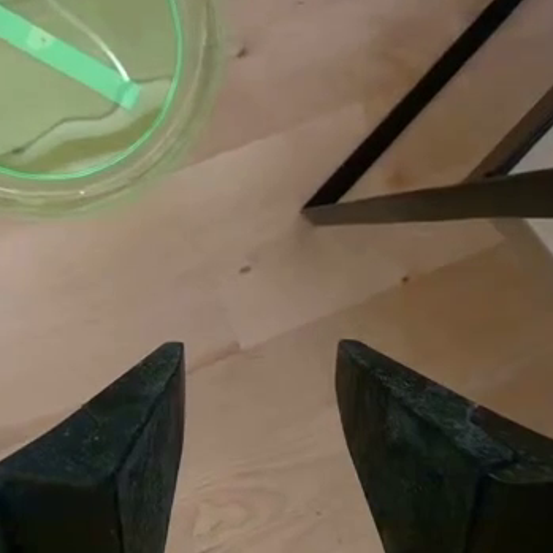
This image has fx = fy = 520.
In the eye-in-hand camera, the up/down gap between the gripper's aim and the green plate at (34, 83) is 5.9 centimeters up.
Centering the tool tip on the green plate at (34, 83) calls for a sideways translation of 9.3 centimeters to the left.
Projected onto the approach axis, the distance from the fingertips to the green plate at (34, 83) comes to 14.6 centimeters.
